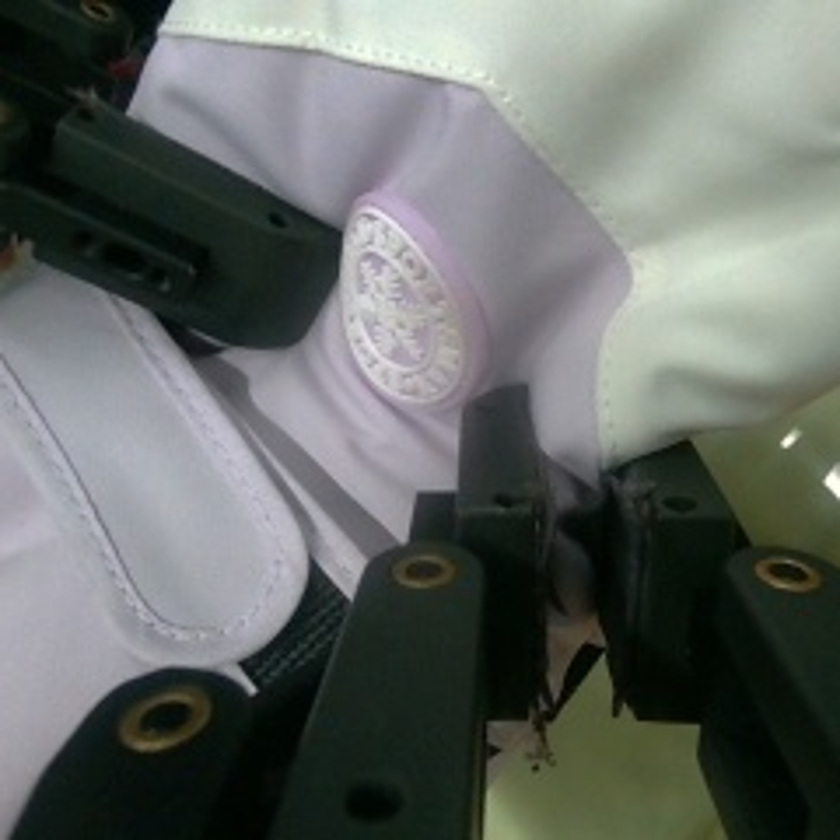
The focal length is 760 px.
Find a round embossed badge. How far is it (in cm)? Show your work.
Location: (411, 316)
Edge pixels: (354, 207), (454, 407)
Apparent span = √((454 − 354)² + (407 − 207)²) = 224 px
Actual span ≈ 2.6 cm
Depth = focal length × actual span ÷ apparent span = 760 × 2.6 ÷ 224 = 8.8 cm
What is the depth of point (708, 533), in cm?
7.6
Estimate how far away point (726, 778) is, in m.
0.073
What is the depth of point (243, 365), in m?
0.099
